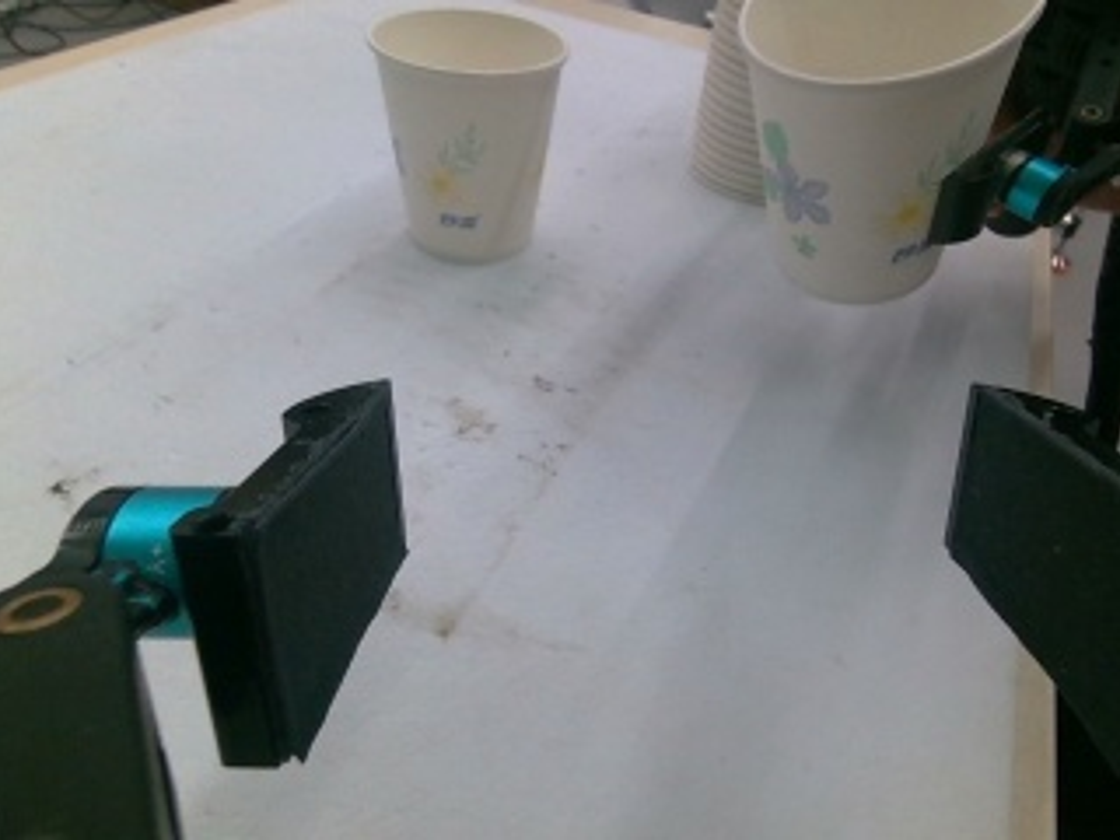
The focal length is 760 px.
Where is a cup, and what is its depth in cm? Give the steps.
Position in the image: (481, 183)
Edge pixels: (393, 134), (547, 134)
Size in the image = 547 − 393 = 154 px
True size ≈ 5.7 cm
Distance from the camera = focal length × true size / size in the image = 760 × 5.7 / 154 = 28.1 cm
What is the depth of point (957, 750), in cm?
18.7
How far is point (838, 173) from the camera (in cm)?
19.9
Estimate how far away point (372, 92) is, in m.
0.43
